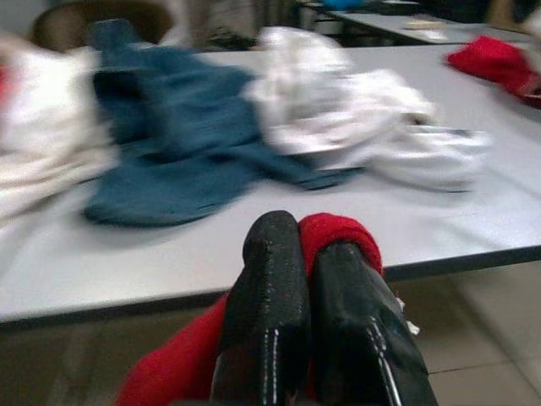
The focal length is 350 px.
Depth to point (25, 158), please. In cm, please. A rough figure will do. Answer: 26 cm.
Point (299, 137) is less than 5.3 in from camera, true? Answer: No.
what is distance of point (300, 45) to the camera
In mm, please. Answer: 370 mm.
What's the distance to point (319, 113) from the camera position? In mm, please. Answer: 311 mm.
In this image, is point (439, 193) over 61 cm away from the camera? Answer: No.
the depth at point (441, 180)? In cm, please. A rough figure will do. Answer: 30 cm.
